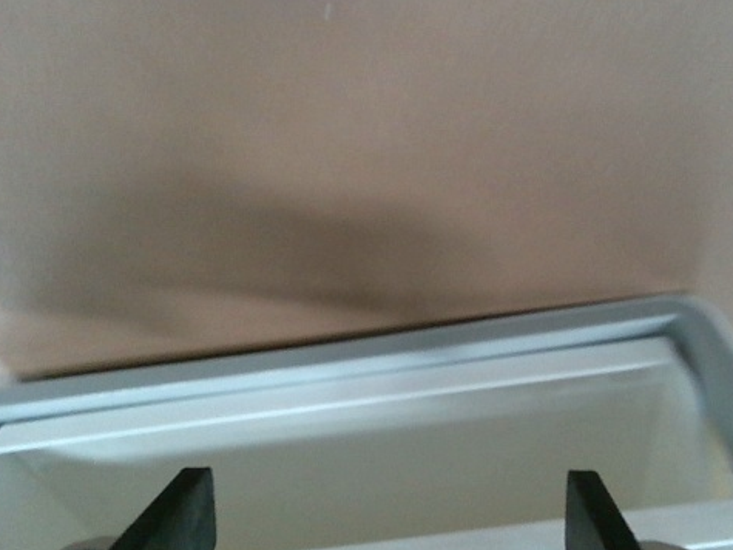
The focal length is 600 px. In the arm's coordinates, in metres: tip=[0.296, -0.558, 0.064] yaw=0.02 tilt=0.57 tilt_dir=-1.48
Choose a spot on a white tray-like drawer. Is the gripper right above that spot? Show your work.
White tray-like drawer: at (392, 348)
Where the gripper would land: (389, 321)
Offset right in the image ≈ 0.001 m
Offset up in the image ≈ -0.005 m
Image right, in the arm's axes = (cos(yaw), sin(yaw)) = (cos(0.02), sin(0.02)) = (1.000, 0.020)
Image up, in the arm's axes = (-sin(yaw), cos(yaw)) = (-0.020, 1.000)
Move = offset right × image right + offset up × image up = 0.001 × (1.000, 0.020) + (-0.005) × (-0.020, 1.000) = (0.001, -0.005) m
Target = tip + move = (0.296, -0.558) + (0.001, -0.005) = (0.297, -0.563) m
Length of the move = √(0.001² + (-0.005)²) = 0.005 m
Lined up (within 0.02 m)? 0.005 < 0.02, so yes
